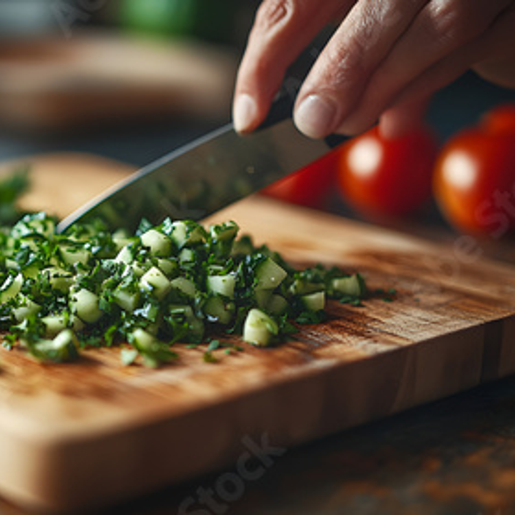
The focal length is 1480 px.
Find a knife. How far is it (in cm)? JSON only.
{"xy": [216, 166], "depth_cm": 57.7}
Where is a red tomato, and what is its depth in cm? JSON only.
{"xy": [501, 171], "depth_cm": 67.3}
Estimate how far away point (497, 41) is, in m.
0.569
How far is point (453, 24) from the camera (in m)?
0.538
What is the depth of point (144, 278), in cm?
52.0
